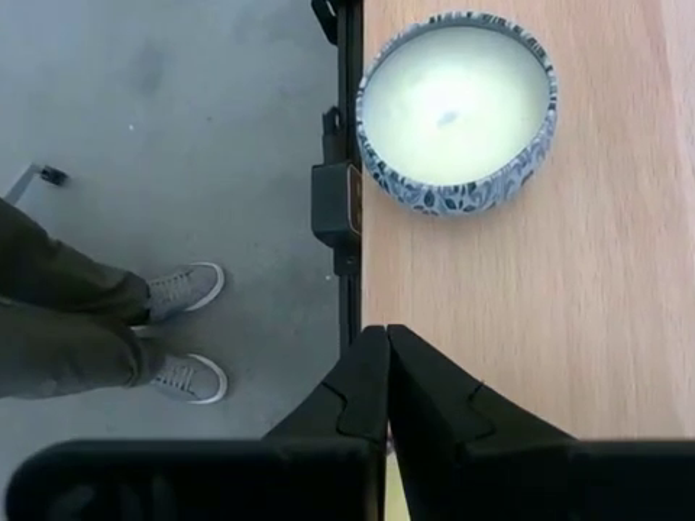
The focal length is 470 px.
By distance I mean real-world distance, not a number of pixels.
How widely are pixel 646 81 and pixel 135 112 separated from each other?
140.2 cm

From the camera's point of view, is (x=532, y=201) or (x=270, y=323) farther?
(x=270, y=323)

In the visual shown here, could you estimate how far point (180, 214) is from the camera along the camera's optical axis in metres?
1.22

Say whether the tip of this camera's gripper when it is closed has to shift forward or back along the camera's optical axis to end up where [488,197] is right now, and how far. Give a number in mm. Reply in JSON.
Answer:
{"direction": "forward", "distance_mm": 33}

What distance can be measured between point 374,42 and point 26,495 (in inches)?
7.40

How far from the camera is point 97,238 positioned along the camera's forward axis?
1265 millimetres

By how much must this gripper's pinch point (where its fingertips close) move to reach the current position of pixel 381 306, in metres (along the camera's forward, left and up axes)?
(0.059, -0.004, 0.003)

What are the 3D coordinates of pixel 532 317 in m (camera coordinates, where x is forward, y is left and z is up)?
(0.154, -0.060, -0.019)

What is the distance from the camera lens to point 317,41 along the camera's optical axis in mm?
1222

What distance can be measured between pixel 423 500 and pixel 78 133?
61.24 inches

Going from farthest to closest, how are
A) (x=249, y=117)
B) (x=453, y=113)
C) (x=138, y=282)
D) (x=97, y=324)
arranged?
(x=249, y=117) → (x=138, y=282) → (x=97, y=324) → (x=453, y=113)

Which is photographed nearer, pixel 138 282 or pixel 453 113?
pixel 453 113

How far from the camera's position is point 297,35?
1237 millimetres

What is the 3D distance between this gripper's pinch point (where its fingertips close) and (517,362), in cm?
6.6

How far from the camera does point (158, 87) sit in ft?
4.31

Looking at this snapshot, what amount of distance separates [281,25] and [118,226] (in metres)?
0.70

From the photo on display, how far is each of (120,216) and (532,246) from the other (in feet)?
4.27

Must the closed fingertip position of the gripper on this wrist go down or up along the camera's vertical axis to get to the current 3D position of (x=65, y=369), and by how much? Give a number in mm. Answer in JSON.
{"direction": "down", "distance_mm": 175}

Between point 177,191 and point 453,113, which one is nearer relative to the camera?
point 453,113

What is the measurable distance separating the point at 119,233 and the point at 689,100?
1.32 m

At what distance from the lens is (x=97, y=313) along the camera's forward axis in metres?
0.99

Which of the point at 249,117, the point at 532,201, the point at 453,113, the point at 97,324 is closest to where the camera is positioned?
the point at 453,113

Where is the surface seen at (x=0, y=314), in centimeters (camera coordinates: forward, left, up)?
(68.0, 51.6, -8.1)

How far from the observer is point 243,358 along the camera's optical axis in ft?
3.67

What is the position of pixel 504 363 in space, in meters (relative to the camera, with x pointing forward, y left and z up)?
(0.154, -0.051, -0.034)

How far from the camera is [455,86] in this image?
0.14 meters

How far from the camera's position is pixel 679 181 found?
15.2cm
